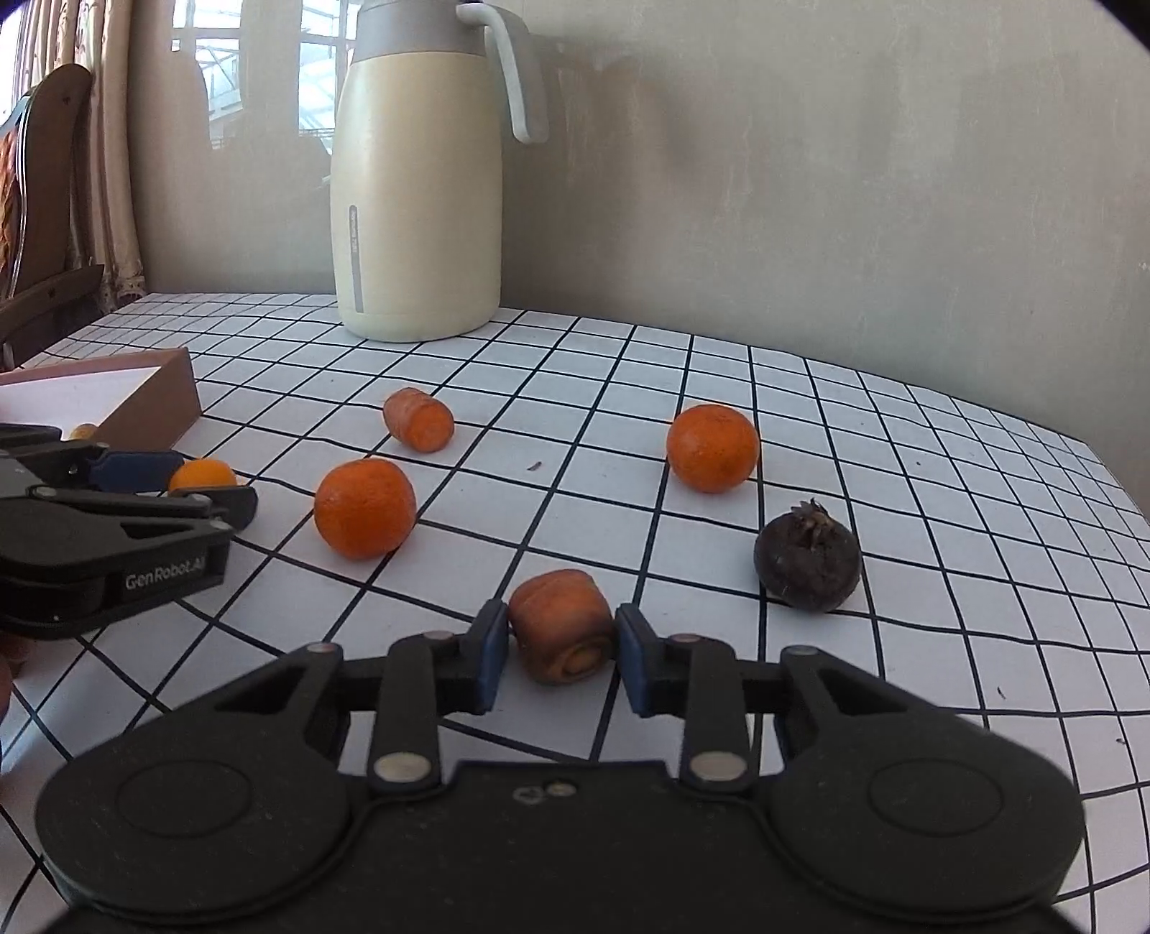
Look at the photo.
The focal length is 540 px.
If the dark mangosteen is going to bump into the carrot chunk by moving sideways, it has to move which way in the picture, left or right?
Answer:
left
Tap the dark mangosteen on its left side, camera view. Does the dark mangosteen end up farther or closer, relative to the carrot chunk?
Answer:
farther
